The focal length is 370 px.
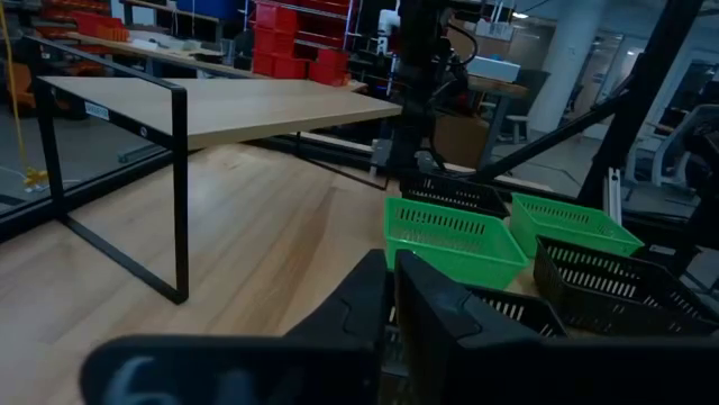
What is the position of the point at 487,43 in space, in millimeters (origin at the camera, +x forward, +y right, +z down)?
(2347, 809, -1056)

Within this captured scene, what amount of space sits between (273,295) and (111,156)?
268.1 cm

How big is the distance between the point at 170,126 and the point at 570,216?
0.574m

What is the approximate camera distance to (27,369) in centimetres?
23.3

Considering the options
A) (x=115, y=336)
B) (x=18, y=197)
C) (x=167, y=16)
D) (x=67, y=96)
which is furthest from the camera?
(x=167, y=16)

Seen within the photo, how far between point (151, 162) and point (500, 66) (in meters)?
2.115

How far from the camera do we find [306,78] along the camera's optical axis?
2270 mm

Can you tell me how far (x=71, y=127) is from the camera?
2.734 m

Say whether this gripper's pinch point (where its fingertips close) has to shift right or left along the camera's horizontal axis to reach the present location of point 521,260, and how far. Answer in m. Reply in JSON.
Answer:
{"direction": "right", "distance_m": 0.155}

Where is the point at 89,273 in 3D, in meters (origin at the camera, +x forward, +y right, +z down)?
(0.319, -0.242, 0.060)

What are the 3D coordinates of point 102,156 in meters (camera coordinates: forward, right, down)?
(2.412, -1.738, -0.330)

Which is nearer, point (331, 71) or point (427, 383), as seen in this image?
point (427, 383)

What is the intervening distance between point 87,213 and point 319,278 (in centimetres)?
27.7

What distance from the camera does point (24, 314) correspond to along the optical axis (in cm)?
26.9

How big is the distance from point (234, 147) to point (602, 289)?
0.630 m

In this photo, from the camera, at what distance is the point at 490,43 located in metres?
2.348

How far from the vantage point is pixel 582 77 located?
10.721 ft

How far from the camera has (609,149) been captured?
65.2cm

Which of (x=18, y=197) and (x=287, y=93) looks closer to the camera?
(x=287, y=93)

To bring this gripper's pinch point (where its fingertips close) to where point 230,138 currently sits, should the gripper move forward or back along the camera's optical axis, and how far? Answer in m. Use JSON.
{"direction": "forward", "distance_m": 0.176}

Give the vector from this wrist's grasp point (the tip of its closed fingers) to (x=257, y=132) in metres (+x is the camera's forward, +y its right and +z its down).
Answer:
(0.198, -0.099, -0.082)

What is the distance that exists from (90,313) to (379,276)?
30.0 centimetres

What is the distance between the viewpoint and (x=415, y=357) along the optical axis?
0.086 m

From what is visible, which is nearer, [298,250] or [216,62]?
[298,250]

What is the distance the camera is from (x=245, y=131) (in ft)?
0.973

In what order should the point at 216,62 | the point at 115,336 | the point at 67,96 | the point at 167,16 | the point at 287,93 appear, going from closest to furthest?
the point at 115,336, the point at 67,96, the point at 287,93, the point at 216,62, the point at 167,16

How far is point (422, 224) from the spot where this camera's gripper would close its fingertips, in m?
0.370
